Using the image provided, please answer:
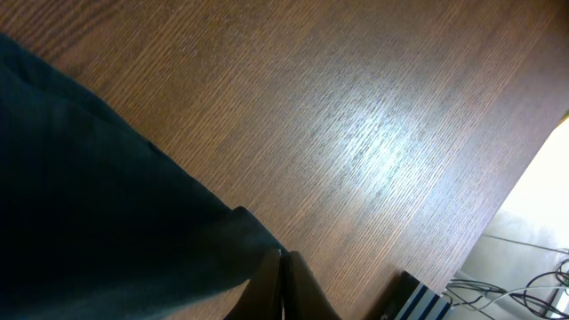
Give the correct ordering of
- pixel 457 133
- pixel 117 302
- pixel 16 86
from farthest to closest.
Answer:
pixel 457 133 > pixel 117 302 > pixel 16 86

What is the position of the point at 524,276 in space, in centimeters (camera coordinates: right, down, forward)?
(128.3, 62.3, 150.8)

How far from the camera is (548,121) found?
316 mm

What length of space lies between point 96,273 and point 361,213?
21.5 cm

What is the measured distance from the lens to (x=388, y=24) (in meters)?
0.243

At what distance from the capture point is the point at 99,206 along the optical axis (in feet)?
0.654

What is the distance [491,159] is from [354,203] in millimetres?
164

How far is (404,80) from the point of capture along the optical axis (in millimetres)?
255

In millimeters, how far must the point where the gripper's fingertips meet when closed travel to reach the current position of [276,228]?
147

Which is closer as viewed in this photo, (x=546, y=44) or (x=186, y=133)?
(x=186, y=133)

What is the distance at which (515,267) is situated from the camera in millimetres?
1480

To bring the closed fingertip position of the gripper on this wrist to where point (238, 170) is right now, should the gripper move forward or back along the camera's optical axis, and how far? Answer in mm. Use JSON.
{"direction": "forward", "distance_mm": 130}

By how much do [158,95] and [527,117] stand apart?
0.365 m

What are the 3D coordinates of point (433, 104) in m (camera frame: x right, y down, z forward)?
(0.141, -0.051, 0.268)

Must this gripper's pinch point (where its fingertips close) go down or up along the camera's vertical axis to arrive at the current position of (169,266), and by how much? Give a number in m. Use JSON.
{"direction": "down", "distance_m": 0.046}

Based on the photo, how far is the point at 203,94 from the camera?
0.685ft

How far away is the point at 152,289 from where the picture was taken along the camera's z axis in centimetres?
21.3

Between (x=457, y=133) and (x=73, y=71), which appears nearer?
(x=73, y=71)

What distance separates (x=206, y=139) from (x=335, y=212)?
0.127 meters

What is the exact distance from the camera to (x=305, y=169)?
0.788 ft

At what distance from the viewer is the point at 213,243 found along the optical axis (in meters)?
0.224

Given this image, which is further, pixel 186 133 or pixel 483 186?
pixel 483 186

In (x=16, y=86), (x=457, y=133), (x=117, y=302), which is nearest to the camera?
(x=16, y=86)

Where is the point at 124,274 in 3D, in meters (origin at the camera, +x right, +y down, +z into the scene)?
(-0.115, 0.084, 0.208)

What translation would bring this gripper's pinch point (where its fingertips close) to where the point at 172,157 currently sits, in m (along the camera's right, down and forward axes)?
(-0.079, -0.036, 0.114)

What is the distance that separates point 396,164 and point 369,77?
3.26 inches

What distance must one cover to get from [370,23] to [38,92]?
0.245 metres
